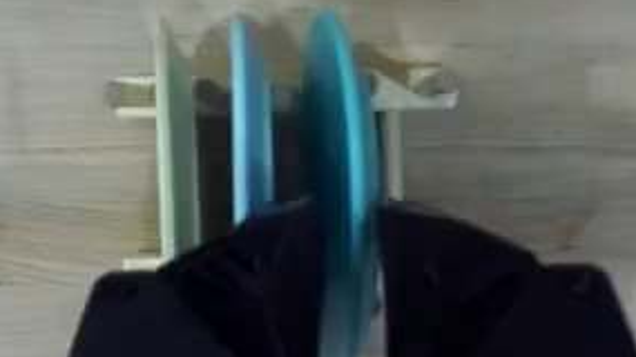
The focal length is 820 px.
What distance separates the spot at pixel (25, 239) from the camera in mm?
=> Roughly 321 millimetres.
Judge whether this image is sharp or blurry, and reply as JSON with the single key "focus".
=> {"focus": "blurry"}
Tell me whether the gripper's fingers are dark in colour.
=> Yes, they're dark.
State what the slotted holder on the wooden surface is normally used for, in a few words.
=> Holding dishes upright to dry
